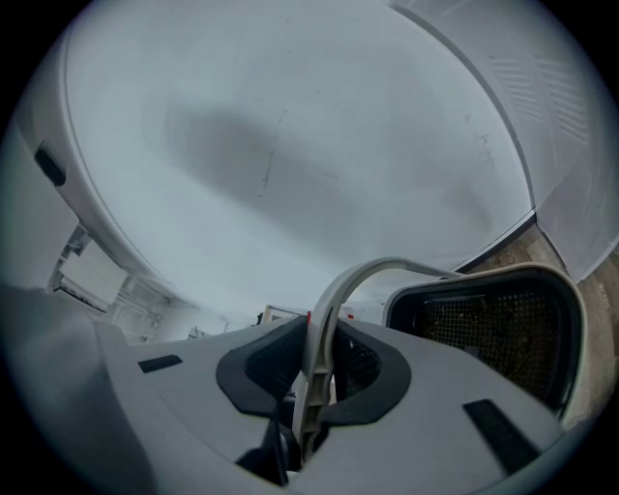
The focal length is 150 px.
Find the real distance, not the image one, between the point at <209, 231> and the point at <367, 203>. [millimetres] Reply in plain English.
Estimated: 550 mm.

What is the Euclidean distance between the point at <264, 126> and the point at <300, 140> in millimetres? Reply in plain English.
Somewhere around 75 mm.

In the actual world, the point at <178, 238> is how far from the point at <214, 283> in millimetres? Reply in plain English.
About 521 mm, straight-line.

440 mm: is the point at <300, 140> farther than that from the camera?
no

